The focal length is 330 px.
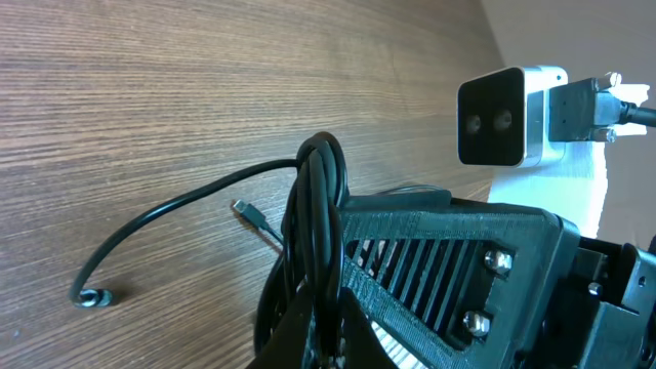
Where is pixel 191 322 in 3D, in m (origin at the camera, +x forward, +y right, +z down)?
(0.192, -0.080, 0.079)

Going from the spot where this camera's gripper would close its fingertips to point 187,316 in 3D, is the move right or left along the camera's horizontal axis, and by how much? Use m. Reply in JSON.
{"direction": "left", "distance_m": 0.081}

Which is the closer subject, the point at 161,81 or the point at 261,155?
the point at 161,81

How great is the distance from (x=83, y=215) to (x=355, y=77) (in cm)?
27.5

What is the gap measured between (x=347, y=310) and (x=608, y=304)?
8.4cm

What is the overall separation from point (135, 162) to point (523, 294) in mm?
202

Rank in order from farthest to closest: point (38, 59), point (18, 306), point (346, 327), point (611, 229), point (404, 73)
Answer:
point (611, 229) > point (404, 73) > point (38, 59) > point (18, 306) > point (346, 327)

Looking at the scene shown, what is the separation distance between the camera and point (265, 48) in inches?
11.08

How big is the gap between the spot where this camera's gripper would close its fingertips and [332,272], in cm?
1.1

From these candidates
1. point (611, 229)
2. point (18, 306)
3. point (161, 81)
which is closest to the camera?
point (18, 306)

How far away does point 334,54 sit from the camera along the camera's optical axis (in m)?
0.34

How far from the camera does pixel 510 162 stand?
145mm

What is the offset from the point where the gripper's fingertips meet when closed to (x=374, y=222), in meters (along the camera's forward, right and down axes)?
(0.009, 0.015, -0.022)

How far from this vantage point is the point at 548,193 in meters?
0.15

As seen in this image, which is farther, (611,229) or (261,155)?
(611,229)

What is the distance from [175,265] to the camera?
0.19m

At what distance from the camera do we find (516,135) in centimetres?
14.1

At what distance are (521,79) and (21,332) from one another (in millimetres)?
242

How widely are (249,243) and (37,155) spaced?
0.12m

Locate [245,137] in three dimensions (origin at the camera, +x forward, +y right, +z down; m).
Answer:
(0.247, -0.062, -0.035)

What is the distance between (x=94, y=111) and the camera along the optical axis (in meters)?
0.19

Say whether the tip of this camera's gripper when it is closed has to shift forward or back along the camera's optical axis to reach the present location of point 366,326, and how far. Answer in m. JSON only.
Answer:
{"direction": "back", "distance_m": 0.026}

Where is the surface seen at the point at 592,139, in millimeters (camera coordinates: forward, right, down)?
(132, 106, -18)

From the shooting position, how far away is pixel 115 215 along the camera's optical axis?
180 millimetres

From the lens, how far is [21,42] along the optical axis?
0.562 feet

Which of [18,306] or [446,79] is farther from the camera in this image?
[446,79]

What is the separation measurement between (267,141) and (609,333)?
22.2 centimetres
